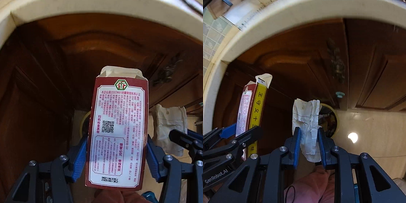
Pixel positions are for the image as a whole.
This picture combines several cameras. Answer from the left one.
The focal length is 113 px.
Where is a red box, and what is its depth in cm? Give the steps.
Position in the image: (118, 133)
Endpoints: (89, 126), (147, 131)
Size in the image = √((147 - 89)² + (131 - 126)²) = 58 px
Real size ≈ 5.5 cm
Distance = focal length · real size / size in the image = 113 · 5.5 / 58 = 10.7 cm
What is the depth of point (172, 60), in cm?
20.2
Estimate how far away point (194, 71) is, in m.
0.233
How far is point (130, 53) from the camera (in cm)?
19.9
